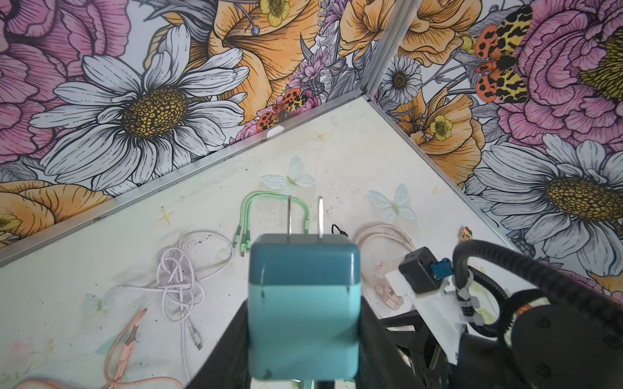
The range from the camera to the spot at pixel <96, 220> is 392 mm.
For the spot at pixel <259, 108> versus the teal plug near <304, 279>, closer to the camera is the teal plug near <304, 279>.
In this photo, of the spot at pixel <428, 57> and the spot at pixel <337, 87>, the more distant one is the spot at pixel <337, 87>.
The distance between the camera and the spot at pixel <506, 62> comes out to 426 mm.
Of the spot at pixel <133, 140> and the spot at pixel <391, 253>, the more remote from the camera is the spot at pixel <391, 253>.
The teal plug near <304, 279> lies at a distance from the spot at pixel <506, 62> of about 589 mm.
